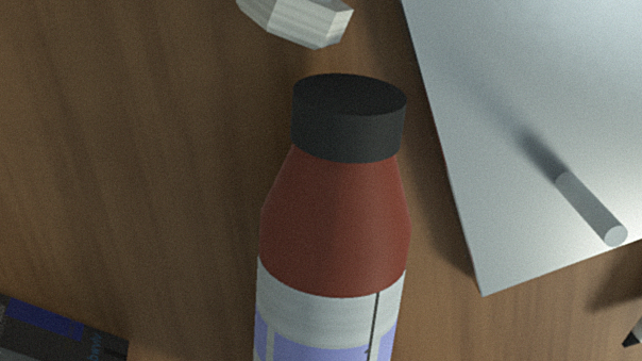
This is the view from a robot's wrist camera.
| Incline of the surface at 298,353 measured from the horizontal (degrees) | 30 |
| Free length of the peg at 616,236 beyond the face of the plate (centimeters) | 3.2 |
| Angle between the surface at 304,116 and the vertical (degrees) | 30 |
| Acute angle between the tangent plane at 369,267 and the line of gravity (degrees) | 76 |
